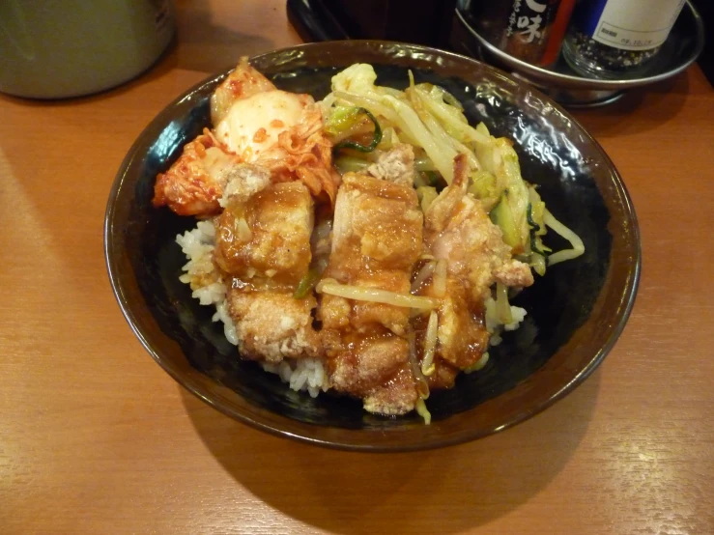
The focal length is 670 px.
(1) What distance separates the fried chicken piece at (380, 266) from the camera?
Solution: about 10.3 in
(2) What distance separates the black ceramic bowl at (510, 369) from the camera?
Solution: about 10.3 in
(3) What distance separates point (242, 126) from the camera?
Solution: about 11.7 in
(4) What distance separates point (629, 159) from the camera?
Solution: about 15.2 in
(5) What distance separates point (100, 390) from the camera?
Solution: about 11.1 in
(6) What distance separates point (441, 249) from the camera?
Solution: about 10.8 in
